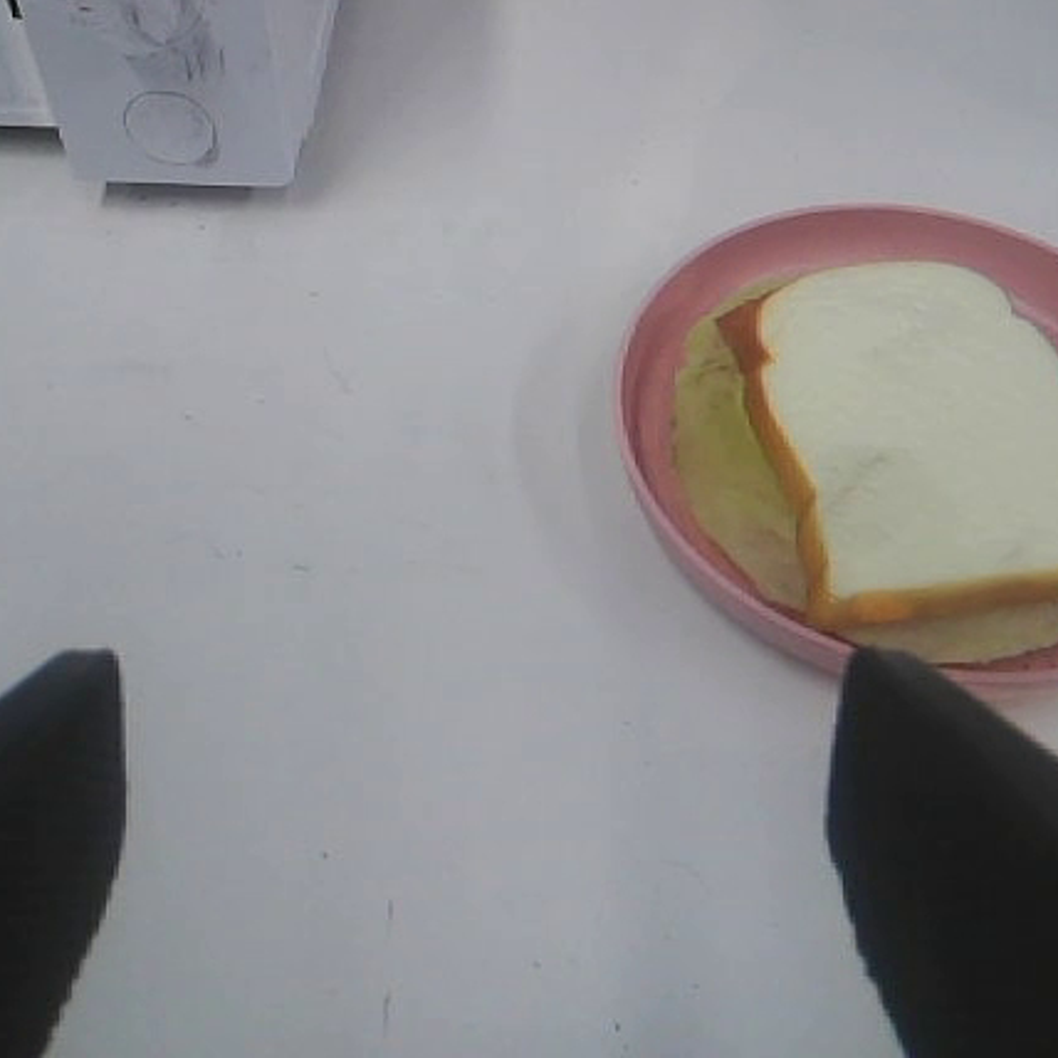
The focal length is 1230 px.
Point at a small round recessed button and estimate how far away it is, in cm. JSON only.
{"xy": [171, 129], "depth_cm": 49.7}
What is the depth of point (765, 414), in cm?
40.0
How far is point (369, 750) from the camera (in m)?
0.374
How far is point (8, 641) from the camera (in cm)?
39.9
